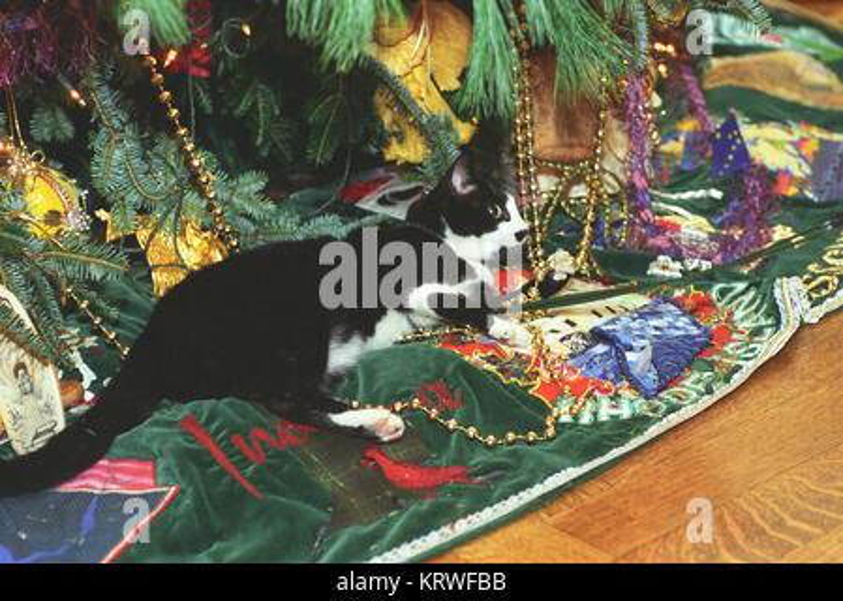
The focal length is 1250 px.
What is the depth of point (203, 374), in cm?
91.5
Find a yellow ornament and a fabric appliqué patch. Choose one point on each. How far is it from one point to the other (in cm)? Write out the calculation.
Yellow ornament: at (166, 248), depth: about 105.7 cm
Fabric appliqué patch: at (644, 346), depth: about 98.0 cm
Offset in the image plane: about 39.8 cm
Depth offset = 105.7 - 98.0 = 7.7 cm
Straight-line distance = sqrt(offset in the image plane^2 + depth offset^2) = sqrt(39.8^2 + 7.7^2) = 40.5 cm
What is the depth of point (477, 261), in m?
1.042
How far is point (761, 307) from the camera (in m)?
1.058
